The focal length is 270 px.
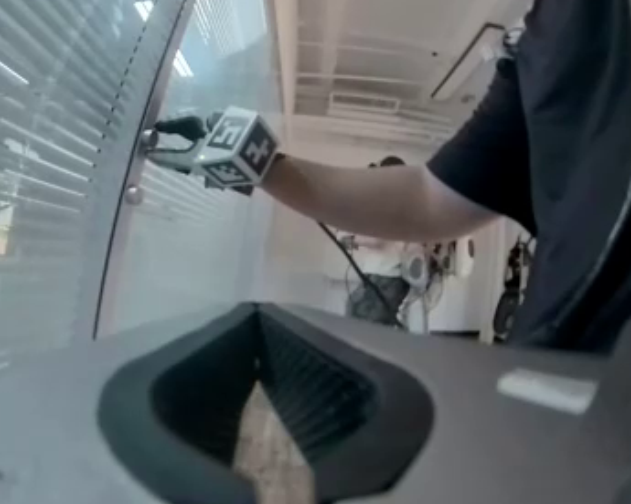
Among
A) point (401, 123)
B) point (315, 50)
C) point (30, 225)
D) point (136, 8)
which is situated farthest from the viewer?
point (401, 123)

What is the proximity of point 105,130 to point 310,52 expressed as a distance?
12.074ft

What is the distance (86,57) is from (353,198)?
1.343 ft

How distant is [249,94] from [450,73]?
241.7cm

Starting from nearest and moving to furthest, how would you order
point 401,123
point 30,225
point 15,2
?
point 15,2, point 30,225, point 401,123

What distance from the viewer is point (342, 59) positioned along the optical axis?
3104 millimetres

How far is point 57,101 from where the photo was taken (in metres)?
0.191

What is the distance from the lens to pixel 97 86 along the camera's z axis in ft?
0.801

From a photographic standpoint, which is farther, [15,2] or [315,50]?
[315,50]

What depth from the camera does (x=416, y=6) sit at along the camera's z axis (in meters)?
2.170

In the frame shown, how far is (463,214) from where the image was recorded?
0.381 metres

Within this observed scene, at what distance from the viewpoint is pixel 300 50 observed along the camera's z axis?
3.017 m

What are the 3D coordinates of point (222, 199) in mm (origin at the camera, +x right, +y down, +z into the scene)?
(-338, -183, 965)

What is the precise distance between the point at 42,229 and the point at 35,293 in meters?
0.081

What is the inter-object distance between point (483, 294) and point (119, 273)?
434.9cm

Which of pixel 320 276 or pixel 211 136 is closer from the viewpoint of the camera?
pixel 211 136

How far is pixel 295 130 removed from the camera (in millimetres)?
3634

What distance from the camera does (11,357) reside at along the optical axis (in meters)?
0.207

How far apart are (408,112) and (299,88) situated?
1.641 meters

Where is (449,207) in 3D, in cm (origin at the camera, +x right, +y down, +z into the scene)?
(18.5, -5.3, 38.0)

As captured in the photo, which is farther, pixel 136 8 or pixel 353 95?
pixel 353 95

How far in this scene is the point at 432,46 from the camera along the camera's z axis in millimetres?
2743

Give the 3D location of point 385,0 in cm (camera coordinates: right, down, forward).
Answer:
(89.4, -245.5, 213.0)
